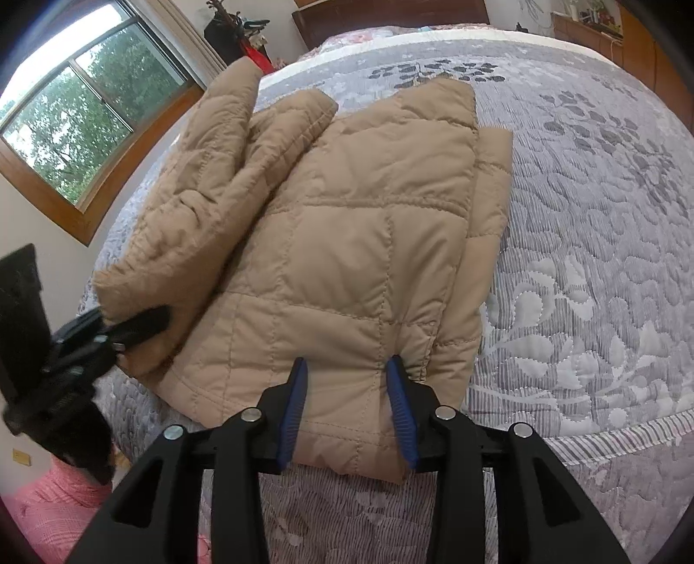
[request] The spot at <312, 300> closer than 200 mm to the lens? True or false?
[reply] true
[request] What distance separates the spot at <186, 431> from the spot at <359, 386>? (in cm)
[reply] 7.5 cm or so.
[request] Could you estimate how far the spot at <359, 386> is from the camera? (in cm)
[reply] Estimated at 11.3 cm.
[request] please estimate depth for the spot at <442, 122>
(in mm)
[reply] About 123 mm from the camera.
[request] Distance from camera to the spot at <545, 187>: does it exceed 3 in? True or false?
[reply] true
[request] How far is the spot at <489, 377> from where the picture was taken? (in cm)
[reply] 11.6 cm or so.
